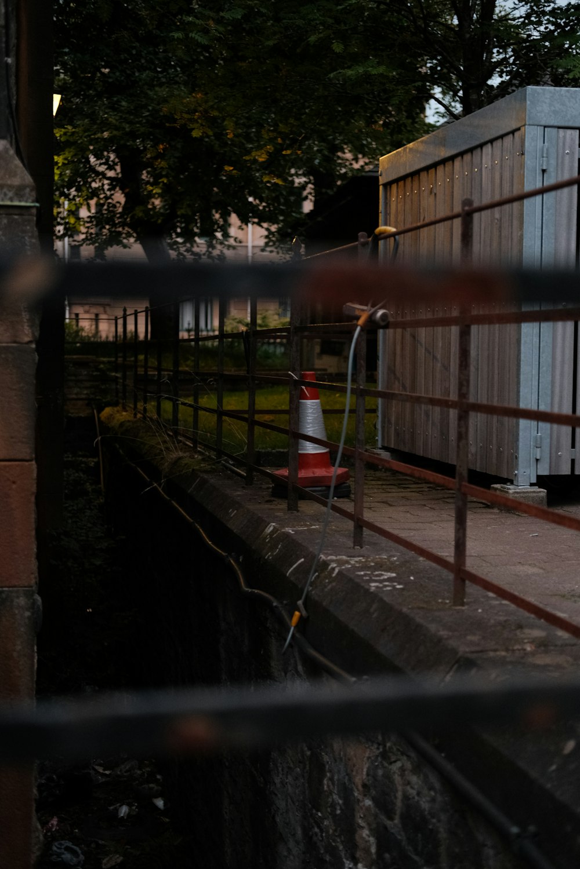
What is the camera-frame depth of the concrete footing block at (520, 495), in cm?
543.8
